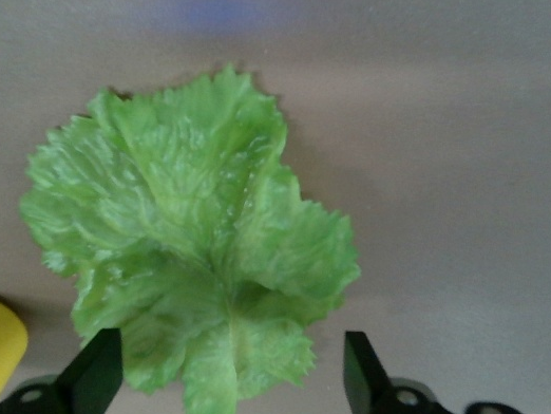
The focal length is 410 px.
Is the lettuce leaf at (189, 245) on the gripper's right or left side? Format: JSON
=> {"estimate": "left"}
